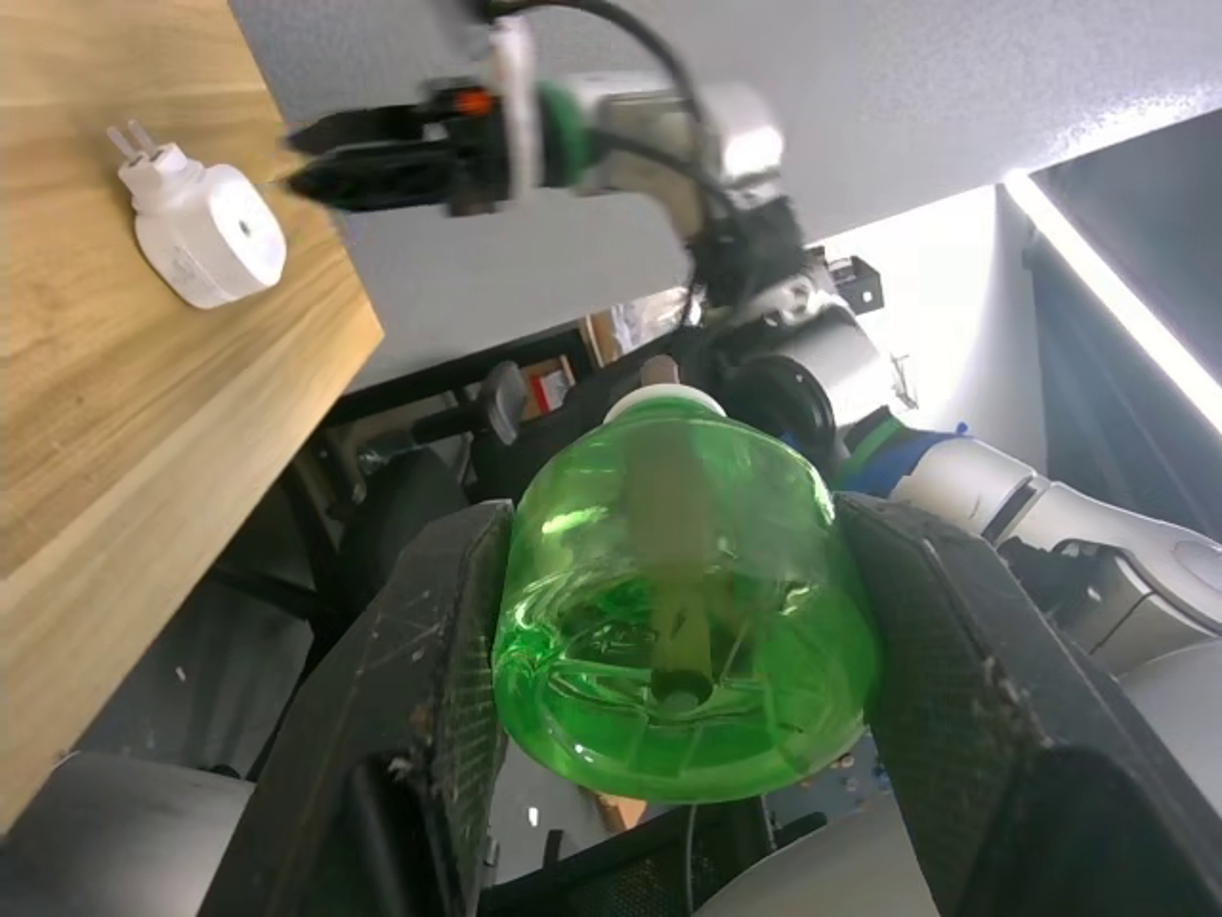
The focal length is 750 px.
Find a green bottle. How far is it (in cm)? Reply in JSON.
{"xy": [684, 654], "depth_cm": 8.1}
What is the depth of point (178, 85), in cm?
42.8
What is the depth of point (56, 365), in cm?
28.0
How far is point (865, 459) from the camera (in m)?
0.348
